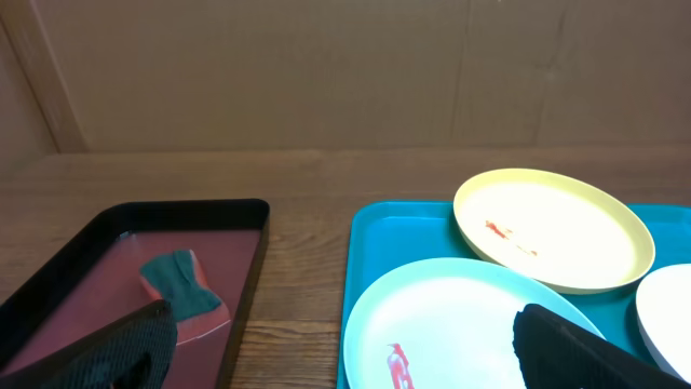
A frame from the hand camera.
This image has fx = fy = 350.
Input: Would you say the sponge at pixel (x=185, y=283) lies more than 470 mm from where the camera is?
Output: Nope.
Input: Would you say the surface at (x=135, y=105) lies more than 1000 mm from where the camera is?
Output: Nope.
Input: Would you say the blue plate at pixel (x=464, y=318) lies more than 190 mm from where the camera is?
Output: Yep.
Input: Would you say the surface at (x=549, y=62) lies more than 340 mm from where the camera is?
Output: Yep.
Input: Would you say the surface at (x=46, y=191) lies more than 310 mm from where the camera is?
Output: Yep.
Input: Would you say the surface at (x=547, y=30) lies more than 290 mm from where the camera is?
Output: Yep.
